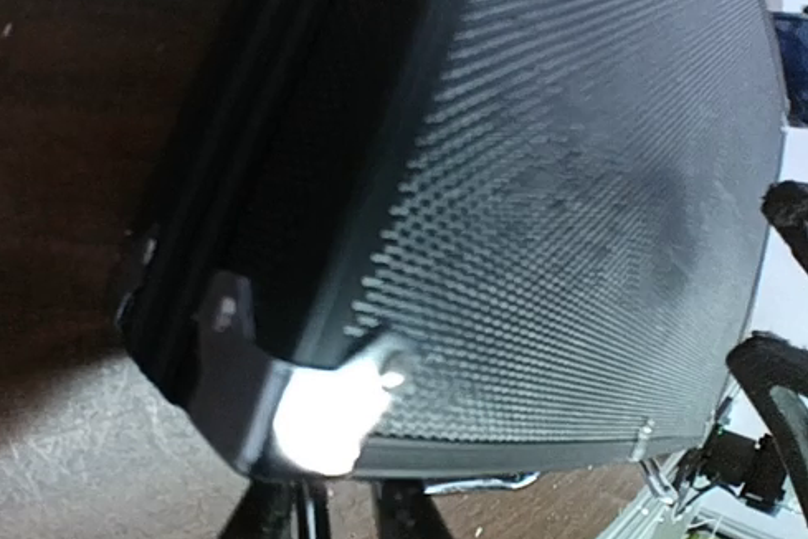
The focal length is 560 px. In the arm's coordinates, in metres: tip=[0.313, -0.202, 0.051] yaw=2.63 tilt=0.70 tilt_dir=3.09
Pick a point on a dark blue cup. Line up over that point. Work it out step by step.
Dark blue cup: pixel (805, 35)
Going straight down, the gripper lands at: (227, 395)
Offset right in the picture ≈ 0.381 m
Offset up in the picture ≈ 0.139 m
Picture right, in the arm's axes = (cos(yaw), sin(yaw)) = (cos(2.63), sin(2.63)) = (-0.872, 0.490)
Picture up, in the arm's axes = (-sin(yaw), cos(yaw)) = (-0.490, -0.872)
Move = offset right × picture right + offset up × picture up = 0.381 × (-0.872, 0.490) + 0.139 × (-0.490, -0.872) = (-0.400, 0.065) m
Goal = tip + move = (0.313, -0.202) + (-0.400, 0.065) = (-0.087, -0.137) m
Length of the move = √((-0.400)² + 0.065²) = 0.405 m
Lined up already (within 0.02 m)? 0.405 ≥ 0.02, so no
